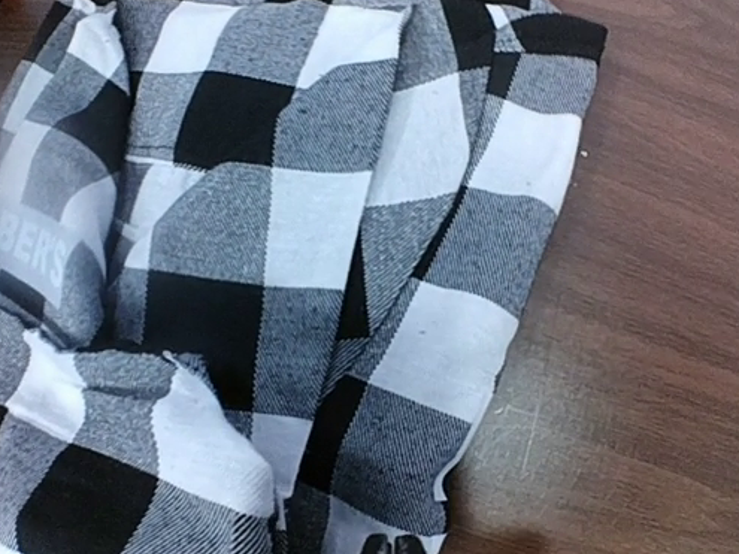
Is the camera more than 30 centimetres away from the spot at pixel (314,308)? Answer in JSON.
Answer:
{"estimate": false}
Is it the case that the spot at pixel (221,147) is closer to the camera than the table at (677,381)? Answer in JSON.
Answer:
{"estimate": false}
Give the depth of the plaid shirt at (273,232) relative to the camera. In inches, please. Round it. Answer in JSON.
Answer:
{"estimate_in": 6}
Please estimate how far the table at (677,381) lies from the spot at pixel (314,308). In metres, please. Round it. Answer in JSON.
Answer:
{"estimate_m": 0.12}
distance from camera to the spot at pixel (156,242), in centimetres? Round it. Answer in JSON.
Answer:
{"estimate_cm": 16}
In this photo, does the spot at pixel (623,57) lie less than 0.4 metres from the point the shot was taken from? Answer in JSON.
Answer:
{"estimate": true}
